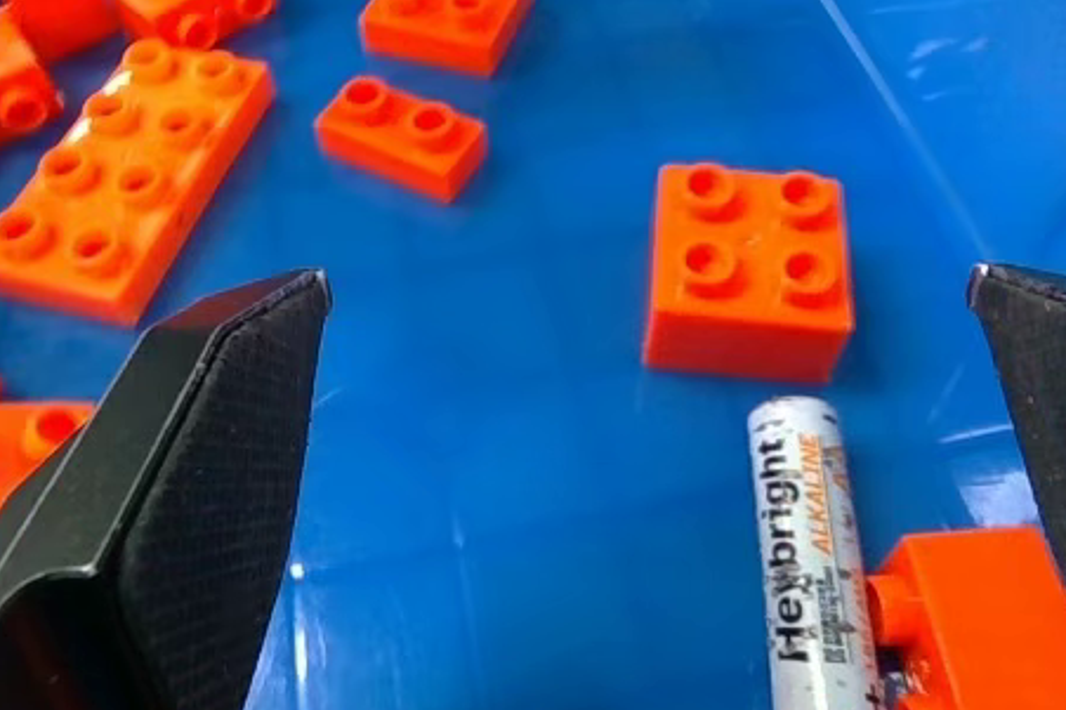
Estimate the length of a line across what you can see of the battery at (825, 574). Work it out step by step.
Physical span ≈ 1.4 cm
Edges: (765, 583), (861, 570)
Span in pixels = sqrt((861 - 765)^2 + (583 - 570)^2) = 97 px
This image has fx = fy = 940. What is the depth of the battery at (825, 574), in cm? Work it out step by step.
Distance from the camera = focal length * physical span / span in pixels = 940 * 1.4 / 97 = 13.6 cm
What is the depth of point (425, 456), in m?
0.157
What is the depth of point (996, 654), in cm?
12.2
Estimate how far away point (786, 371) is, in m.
0.162
